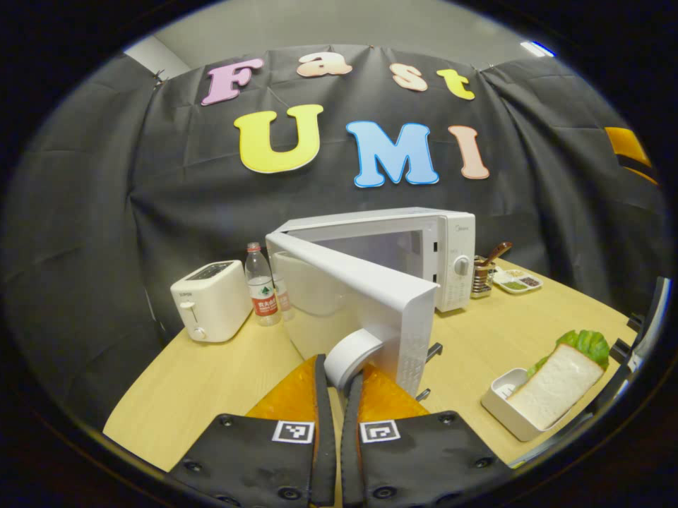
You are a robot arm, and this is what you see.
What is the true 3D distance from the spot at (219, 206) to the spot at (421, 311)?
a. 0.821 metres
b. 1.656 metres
a. 0.821 metres

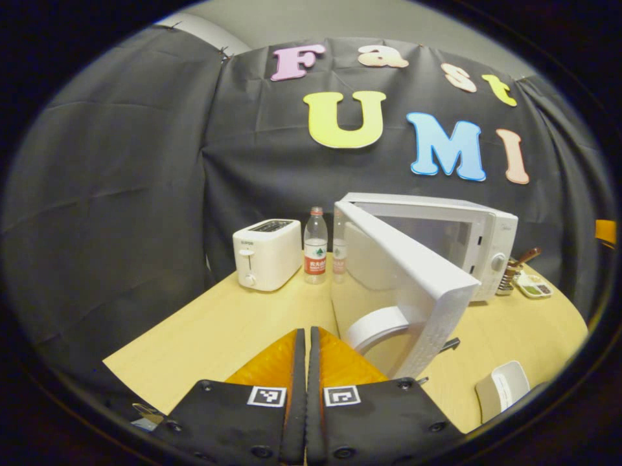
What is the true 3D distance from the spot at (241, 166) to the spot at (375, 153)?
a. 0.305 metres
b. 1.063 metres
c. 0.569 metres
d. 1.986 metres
c. 0.569 metres

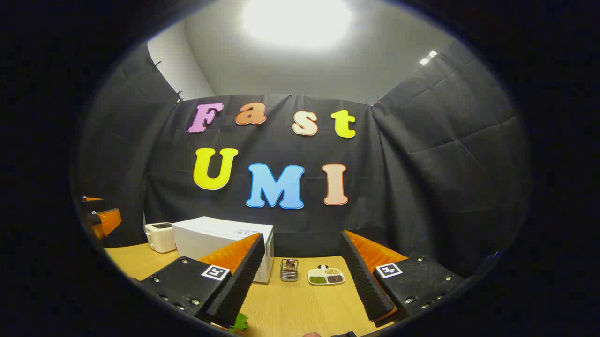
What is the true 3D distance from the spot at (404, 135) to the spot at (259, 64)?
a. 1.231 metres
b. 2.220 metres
b. 2.220 metres

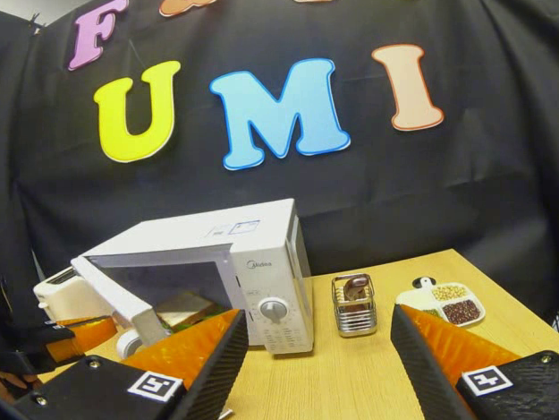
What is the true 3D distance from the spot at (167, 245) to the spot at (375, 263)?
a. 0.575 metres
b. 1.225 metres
a. 0.575 metres

